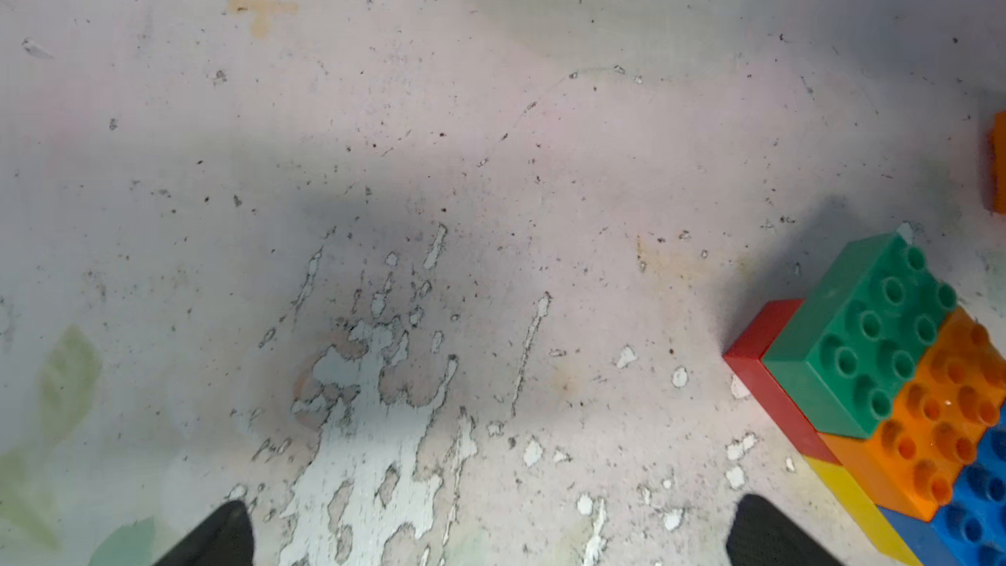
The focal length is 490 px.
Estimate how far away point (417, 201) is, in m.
0.181
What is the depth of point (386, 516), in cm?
16.2
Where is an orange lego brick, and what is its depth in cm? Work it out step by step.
Location: (907, 463)
Opposite edges: (862, 488), (1003, 358)
Size in pixels = √((1003 − 862)² + (488 − 358)²) = 192 px
True size ≈ 6.2 cm
Depth = focal length × true size ÷ size in pixels = 490 × 6.2 ÷ 192 = 15.8 cm
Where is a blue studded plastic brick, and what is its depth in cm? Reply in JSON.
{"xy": [970, 546], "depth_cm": 15.3}
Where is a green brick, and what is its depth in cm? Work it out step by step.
Location: (844, 354)
Opposite edges: (804, 415), (923, 253)
Size in pixels = √((923 − 804)² + (415 − 253)²) = 201 px
True size ≈ 6.6 cm
Depth = focal length × true size ÷ size in pixels = 490 × 6.6 ÷ 201 = 16.1 cm
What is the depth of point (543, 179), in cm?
19.1
